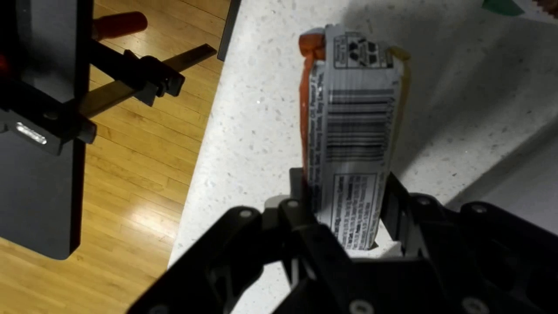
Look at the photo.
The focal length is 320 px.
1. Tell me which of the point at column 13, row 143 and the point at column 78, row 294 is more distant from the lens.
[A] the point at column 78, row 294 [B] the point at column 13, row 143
A
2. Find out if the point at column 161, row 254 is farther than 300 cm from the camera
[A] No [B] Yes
A
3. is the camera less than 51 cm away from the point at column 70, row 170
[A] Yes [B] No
A
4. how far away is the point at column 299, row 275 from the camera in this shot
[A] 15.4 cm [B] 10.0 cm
B
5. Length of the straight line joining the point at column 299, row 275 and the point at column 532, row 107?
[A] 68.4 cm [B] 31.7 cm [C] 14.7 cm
C
